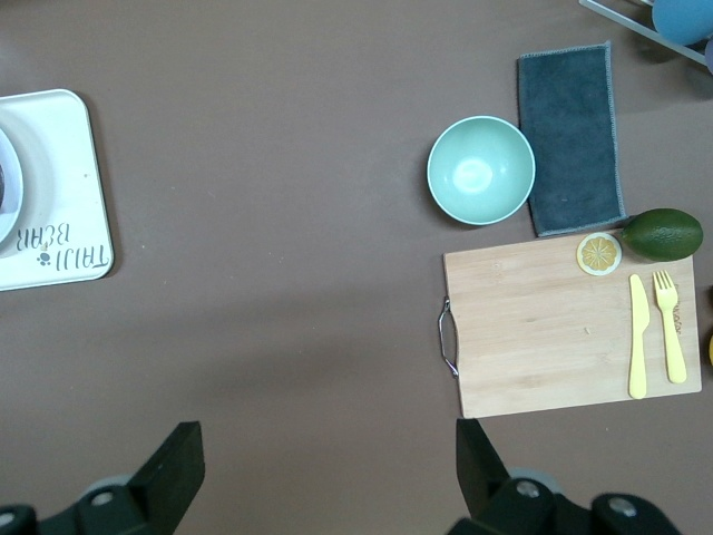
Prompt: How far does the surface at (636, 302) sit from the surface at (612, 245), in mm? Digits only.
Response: 86

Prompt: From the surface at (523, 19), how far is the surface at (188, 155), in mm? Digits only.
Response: 485

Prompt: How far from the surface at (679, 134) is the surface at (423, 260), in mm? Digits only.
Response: 377

